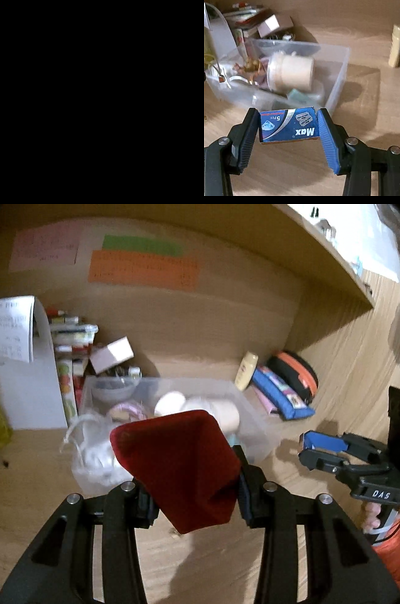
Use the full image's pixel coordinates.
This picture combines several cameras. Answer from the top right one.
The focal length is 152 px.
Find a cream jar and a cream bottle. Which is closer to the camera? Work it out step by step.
Cream jar: pixel (291, 73), depth ≈ 22.3 cm
Cream bottle: pixel (395, 45), depth ≈ 26.6 cm
Comparison: 22.3 < 26.6
Closer to the camera: cream jar
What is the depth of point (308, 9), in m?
0.374
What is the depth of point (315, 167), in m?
0.173
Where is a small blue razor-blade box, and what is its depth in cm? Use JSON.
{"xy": [289, 126], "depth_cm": 11.3}
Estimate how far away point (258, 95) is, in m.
0.215
